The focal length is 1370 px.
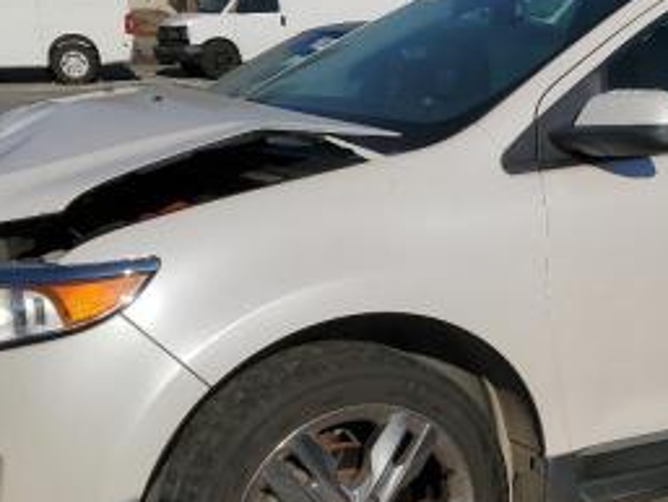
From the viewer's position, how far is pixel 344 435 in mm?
3360

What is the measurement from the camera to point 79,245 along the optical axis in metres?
3.14

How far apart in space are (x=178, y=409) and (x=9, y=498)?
0.40 meters

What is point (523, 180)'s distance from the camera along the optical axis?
11.2 ft

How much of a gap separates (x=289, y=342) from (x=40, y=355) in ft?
1.84

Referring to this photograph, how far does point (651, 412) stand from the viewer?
141 inches

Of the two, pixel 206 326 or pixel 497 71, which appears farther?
pixel 497 71

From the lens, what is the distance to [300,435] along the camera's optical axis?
10.4 ft

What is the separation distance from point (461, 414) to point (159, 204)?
88cm

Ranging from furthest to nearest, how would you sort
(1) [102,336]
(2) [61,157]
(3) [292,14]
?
(3) [292,14] → (2) [61,157] → (1) [102,336]

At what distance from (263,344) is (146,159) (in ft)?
1.88

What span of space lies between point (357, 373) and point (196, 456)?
0.41m

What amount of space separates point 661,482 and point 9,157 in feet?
6.28

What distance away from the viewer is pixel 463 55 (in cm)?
398

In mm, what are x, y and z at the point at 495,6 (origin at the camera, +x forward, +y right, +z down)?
(4254, 498, -754)

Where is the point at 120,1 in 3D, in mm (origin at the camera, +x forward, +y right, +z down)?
(25915, -3786, -4492)

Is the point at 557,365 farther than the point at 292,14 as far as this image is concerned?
No

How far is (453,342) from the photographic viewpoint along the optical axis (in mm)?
3388

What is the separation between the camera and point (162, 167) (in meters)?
3.43

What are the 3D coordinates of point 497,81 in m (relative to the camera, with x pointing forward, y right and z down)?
(3.66, 0.44, -0.45)

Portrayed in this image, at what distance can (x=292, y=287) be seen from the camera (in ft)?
10.3

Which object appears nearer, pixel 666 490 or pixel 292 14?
pixel 666 490

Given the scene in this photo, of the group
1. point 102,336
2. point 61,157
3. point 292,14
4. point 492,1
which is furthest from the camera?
point 292,14
